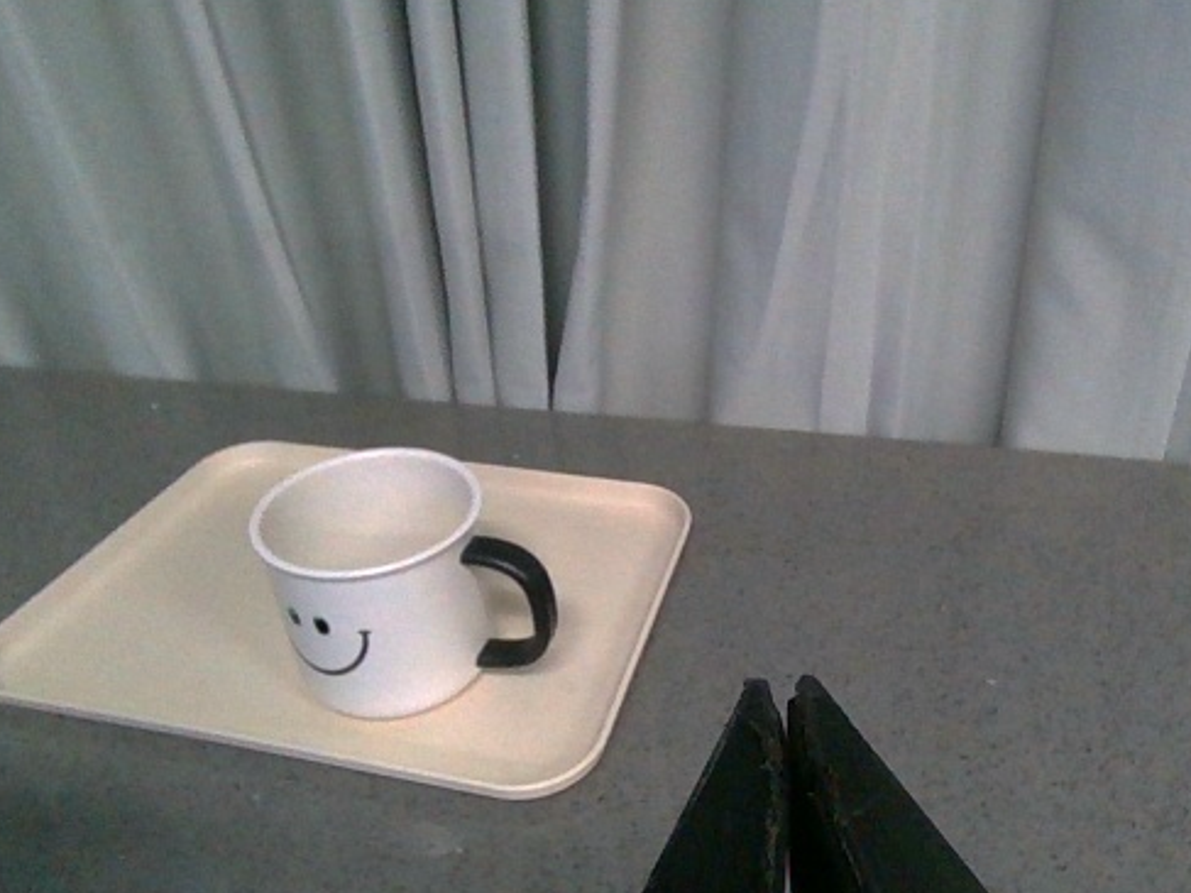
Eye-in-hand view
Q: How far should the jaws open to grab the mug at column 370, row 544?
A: about 0.092 metres
